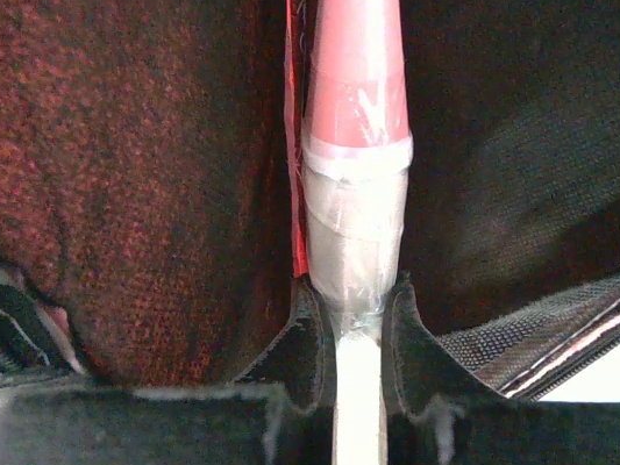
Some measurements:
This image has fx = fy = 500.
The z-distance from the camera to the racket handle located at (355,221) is 109 millimeters.
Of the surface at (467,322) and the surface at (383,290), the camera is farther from the surface at (467,322).
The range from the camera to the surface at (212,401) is 34 millimeters.
